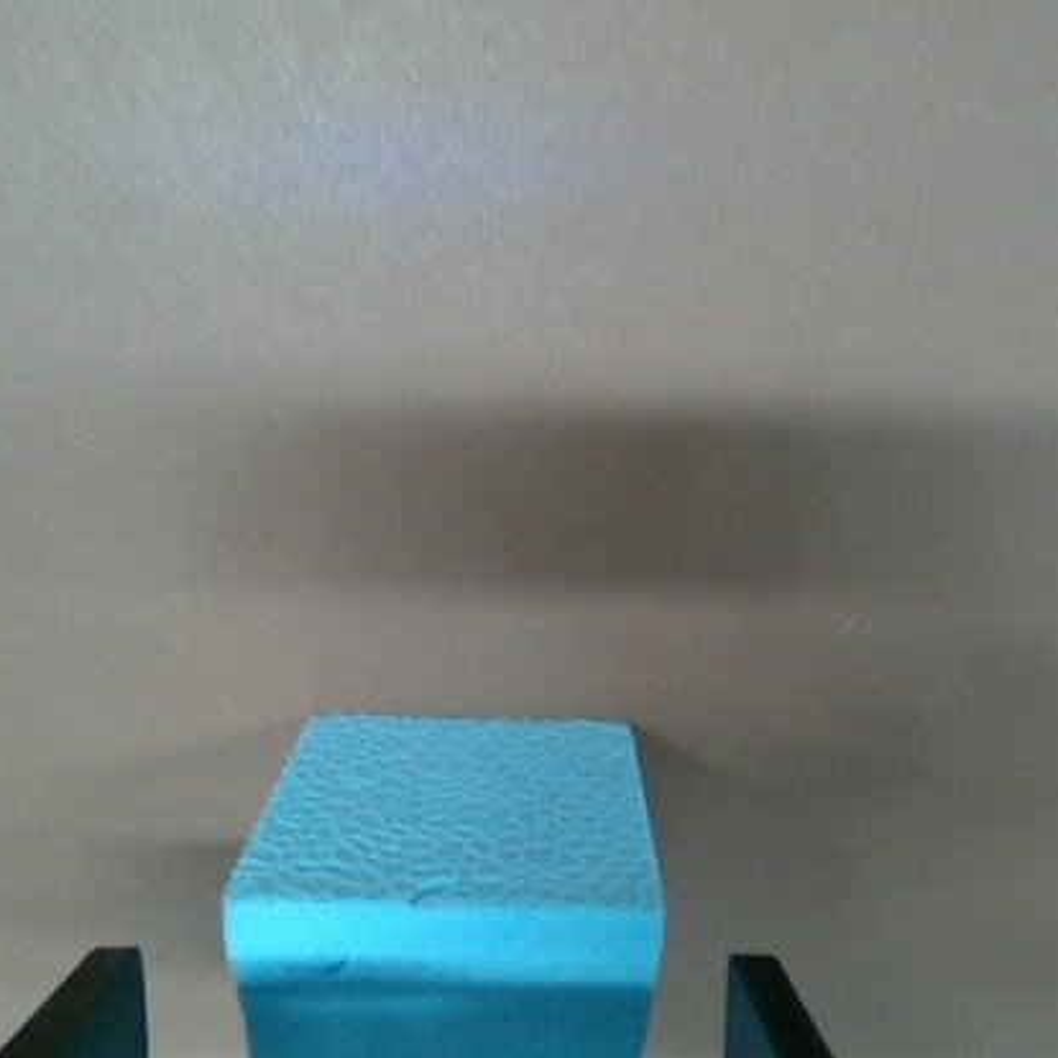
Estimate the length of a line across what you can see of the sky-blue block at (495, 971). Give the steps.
Actual size ~ 5.9 cm
Edges: (233, 971), (655, 971)
Apparent size = 655 - 233 = 422 px
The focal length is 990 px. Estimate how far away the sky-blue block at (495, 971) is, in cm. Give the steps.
Depth = focal length * actual size / apparent size = 990 * 5.9 / 422 = 13.8 cm
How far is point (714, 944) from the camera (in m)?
0.20
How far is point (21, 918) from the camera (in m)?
0.21
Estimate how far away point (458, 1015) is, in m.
0.14
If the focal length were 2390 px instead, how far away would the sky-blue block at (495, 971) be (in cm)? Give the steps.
Depth = focal length * actual size / apparent size = 2390 * 5.9 / 422 = 33.4 cm
